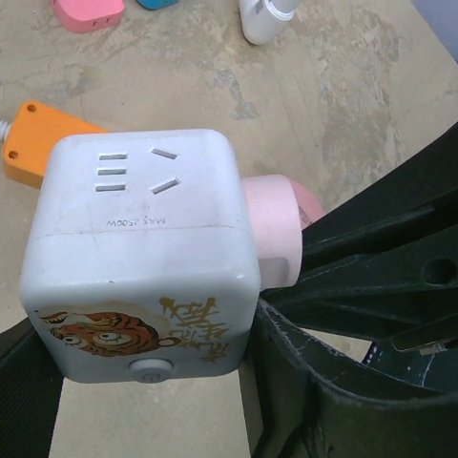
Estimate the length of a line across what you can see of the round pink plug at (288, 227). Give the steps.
True size ≈ 3.2 cm
Edges: (278, 175), (298, 277)
Apparent size = √((298 − 278)² + (277 − 175)²) = 104 px
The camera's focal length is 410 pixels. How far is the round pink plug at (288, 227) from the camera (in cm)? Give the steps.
Depth = focal length × true size ÷ apparent size = 410 × 3.2 ÷ 104 = 12.6 cm
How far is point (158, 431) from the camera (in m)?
0.294
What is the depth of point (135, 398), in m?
0.292
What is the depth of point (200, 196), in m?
0.103
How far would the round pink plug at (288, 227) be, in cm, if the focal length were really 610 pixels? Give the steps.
Depth = focal length × true size ÷ apparent size = 610 × 3.2 ÷ 104 = 18.8 cm
